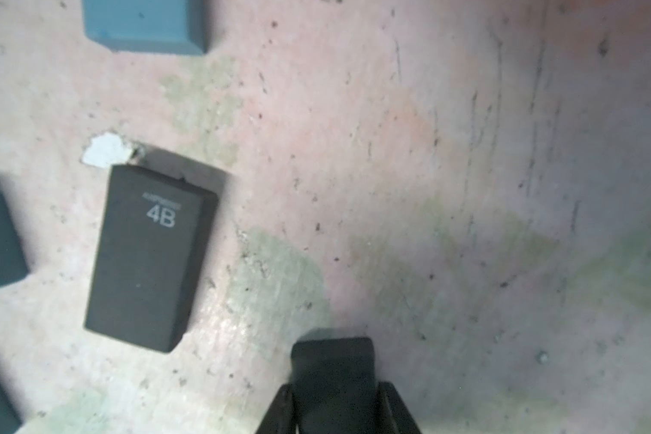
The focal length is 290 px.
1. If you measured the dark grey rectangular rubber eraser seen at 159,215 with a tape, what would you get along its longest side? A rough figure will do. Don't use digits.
forty-six millimetres
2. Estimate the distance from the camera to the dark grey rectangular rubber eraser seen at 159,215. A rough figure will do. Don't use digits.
seventy-seven millimetres
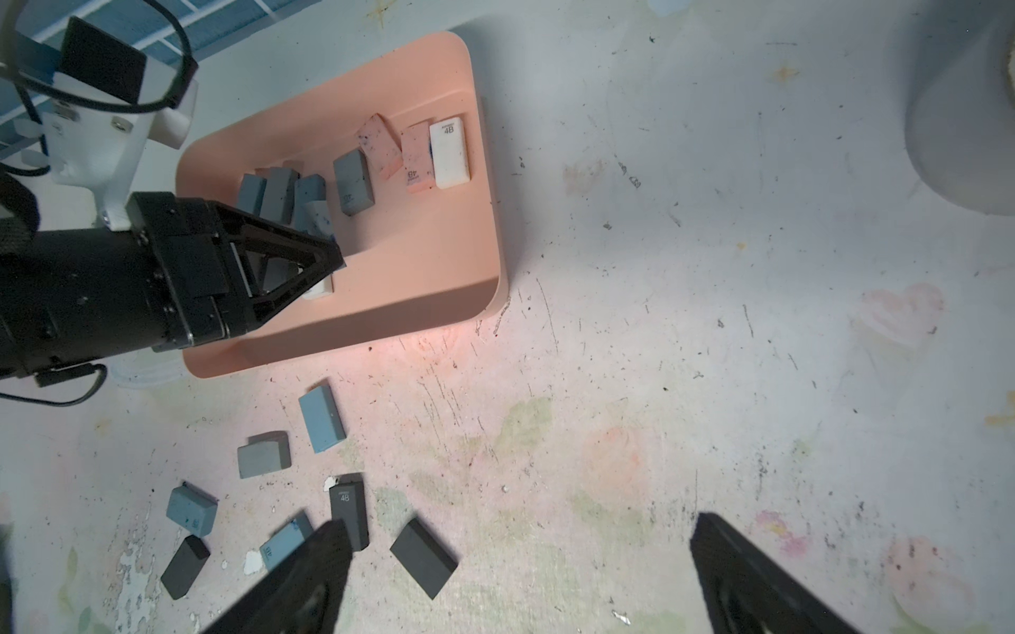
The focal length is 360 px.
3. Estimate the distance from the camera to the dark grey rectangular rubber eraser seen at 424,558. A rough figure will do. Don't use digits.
two hundred fifty millimetres
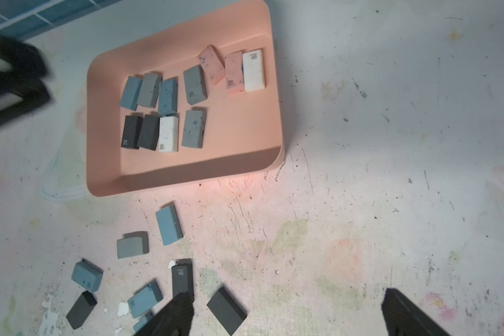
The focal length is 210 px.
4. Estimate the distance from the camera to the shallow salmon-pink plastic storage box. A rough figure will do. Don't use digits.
two hundred sixty-eight millimetres
